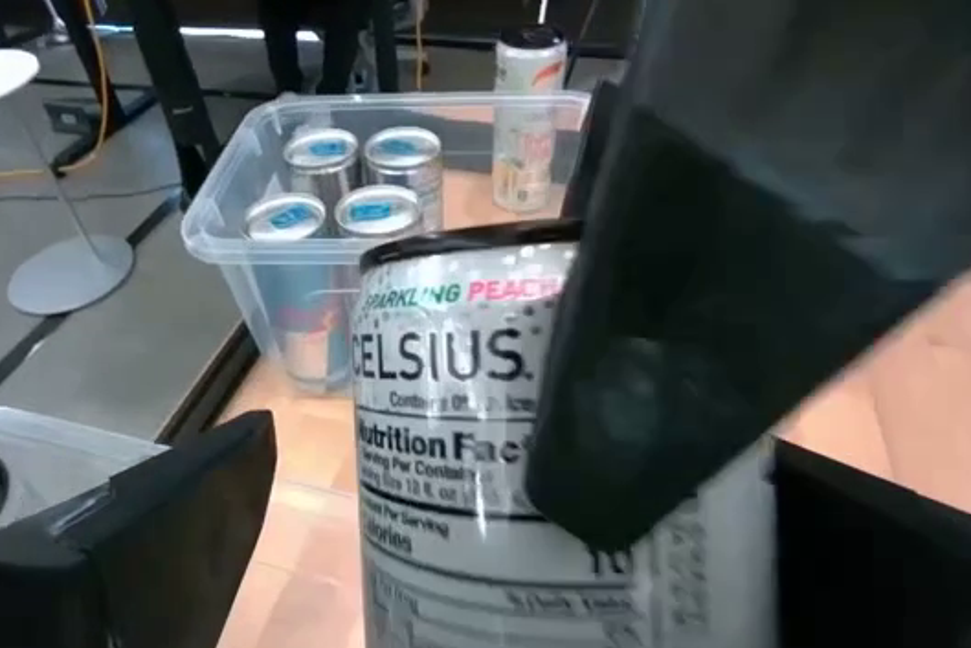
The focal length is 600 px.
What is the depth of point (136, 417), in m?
1.544
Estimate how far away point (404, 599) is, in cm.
8.2
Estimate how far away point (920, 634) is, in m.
0.060
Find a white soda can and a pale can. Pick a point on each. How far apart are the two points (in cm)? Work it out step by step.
White soda can: at (491, 588), depth ~ 7.3 cm
Pale can: at (401, 149), depth ~ 40.9 cm
Gap across the image ~ 16.0 cm
Depth gap = 40.9 - 7.3 = 33.6 cm
Straight-line distance = sqrt(gap across the image**2 + depth gap**2) = sqrt(16.0**2 + 33.6**2) = 37.2 cm
